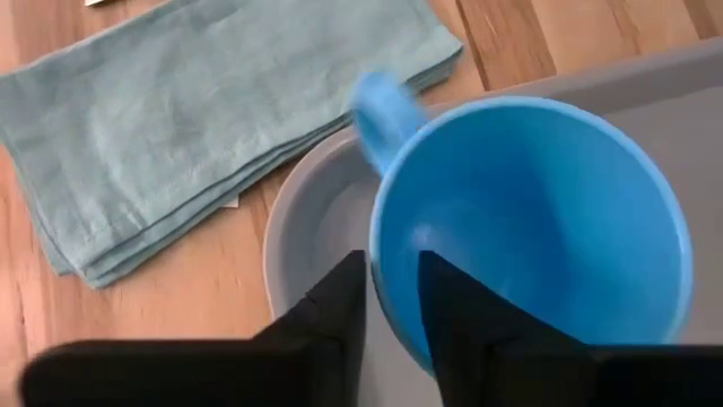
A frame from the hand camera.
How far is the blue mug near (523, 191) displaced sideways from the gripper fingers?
0.048 metres to the right
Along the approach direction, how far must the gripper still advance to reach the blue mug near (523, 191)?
0.032 metres
